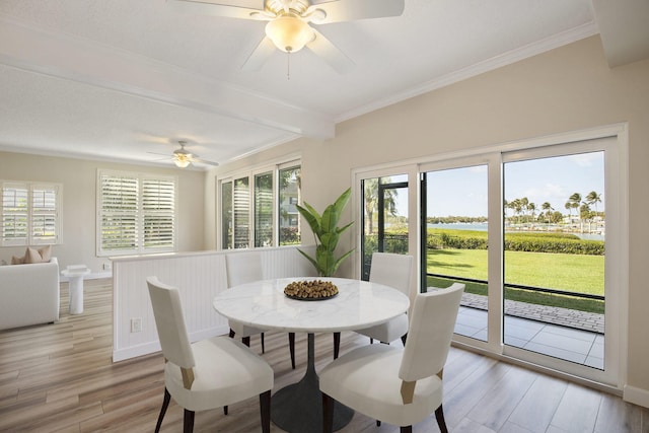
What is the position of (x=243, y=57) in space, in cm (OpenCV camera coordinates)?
(-69, -137, 262)

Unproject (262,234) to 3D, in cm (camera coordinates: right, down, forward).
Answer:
(-119, 35, 583)

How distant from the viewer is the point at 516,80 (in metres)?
2.59

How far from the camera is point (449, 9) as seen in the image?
2.05 m

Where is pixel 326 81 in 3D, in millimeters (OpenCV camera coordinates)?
(15, -1370, 3096)

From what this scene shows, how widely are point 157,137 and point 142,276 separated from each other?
2942 mm

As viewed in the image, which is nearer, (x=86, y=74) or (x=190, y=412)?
(x=190, y=412)

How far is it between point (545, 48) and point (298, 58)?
6.54ft

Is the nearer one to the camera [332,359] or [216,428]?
[216,428]

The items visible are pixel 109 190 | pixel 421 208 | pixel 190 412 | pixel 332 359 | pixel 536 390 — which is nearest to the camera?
pixel 190 412

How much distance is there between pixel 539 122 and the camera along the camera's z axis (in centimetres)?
247

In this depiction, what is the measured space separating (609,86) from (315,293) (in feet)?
8.30

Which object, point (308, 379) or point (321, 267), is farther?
point (321, 267)

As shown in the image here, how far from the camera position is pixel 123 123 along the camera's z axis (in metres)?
4.21

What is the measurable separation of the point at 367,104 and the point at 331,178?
111cm

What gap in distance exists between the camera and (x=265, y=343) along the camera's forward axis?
3.13 m

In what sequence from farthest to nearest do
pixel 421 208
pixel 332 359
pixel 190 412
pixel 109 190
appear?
pixel 109 190
pixel 421 208
pixel 332 359
pixel 190 412

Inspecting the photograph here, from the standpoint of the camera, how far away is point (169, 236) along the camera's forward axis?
7.38 meters

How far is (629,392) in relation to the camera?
2.08m

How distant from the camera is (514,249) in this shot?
2.76 m

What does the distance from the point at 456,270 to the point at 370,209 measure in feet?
4.15

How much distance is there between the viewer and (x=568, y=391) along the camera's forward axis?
2207 millimetres

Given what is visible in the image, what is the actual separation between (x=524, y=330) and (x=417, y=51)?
2.68m
